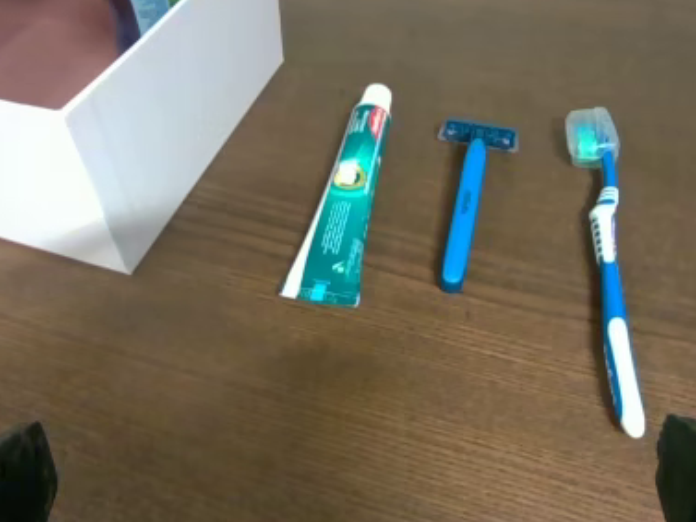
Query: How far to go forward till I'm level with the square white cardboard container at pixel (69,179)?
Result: ~0.148 m.
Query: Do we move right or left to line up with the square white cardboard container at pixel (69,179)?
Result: Left.
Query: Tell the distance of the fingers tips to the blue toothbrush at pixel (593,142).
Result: ~0.281 m.
